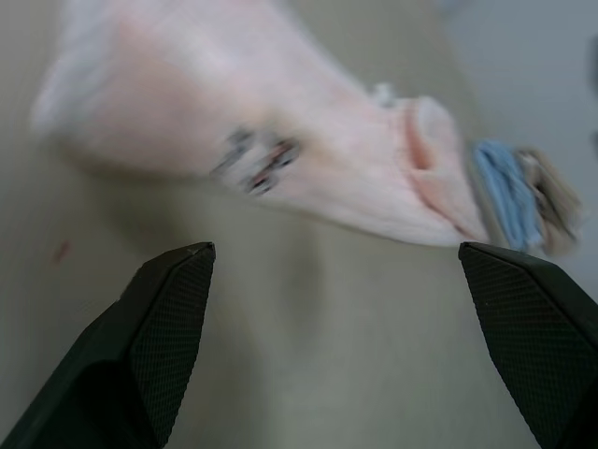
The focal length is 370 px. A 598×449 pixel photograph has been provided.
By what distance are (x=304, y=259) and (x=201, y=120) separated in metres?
0.069

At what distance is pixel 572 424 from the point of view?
0.199ft

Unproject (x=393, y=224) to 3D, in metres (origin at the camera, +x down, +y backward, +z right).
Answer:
(-0.001, -0.233, 0.060)

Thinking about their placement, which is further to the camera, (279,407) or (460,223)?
(460,223)

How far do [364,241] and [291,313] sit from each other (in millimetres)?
76

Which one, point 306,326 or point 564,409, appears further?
point 306,326

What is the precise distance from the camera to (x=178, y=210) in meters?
0.118

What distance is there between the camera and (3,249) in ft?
0.263

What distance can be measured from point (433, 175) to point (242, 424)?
23.3 cm

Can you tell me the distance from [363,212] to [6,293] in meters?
0.164

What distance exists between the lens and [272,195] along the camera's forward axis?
0.153 meters

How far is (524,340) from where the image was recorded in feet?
0.242

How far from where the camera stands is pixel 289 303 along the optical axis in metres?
0.140

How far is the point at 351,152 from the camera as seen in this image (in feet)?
0.714

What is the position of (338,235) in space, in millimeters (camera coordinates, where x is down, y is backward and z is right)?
(4, -183, 19)

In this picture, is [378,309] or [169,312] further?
[378,309]

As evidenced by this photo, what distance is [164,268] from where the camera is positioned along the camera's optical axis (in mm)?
76

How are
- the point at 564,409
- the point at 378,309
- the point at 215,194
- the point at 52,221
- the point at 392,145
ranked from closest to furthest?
the point at 564,409, the point at 52,221, the point at 215,194, the point at 378,309, the point at 392,145

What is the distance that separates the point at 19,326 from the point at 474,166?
52.0cm

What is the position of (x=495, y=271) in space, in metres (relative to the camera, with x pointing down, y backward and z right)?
(0.011, -0.086, 0.046)

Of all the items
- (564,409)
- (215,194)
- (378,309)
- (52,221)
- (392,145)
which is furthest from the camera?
(392,145)

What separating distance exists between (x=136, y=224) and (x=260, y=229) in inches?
1.96

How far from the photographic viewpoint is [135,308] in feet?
0.213
